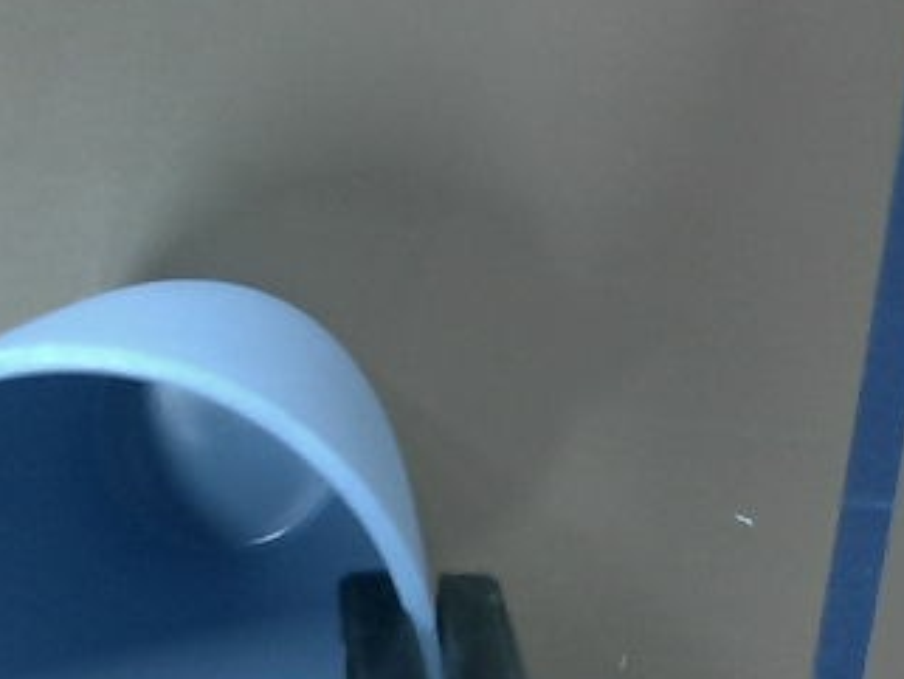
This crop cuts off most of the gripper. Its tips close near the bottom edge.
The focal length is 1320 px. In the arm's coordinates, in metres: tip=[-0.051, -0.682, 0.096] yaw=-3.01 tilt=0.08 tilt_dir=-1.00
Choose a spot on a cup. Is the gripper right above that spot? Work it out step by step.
Cup: at (77, 545)
Going straight down, the gripper lands at: (424, 661)
Offset right in the picture ≈ -0.057 m
Offset up in the picture ≈ -0.002 m
Picture right, in the arm's axes = (cos(yaw), sin(yaw)) = (cos(-3.01), sin(-3.01)) = (-0.991, -0.131)
Picture up, in the arm's axes = (-sin(yaw), cos(yaw)) = (0.131, -0.991)
Move = offset right × picture right + offset up × picture up = -0.057 × (-0.991, -0.131) + (-0.002) × (0.131, -0.991) = (0.056, 0.009) m
Target = tip + move = (-0.051, -0.682) + (0.056, 0.009) = (0.005, -0.673) m
Length of the move = √(0.056² + 0.009²) = 0.057 m
Lined up (within 0.02 m)? 0.057 ≥ 0.02, so no
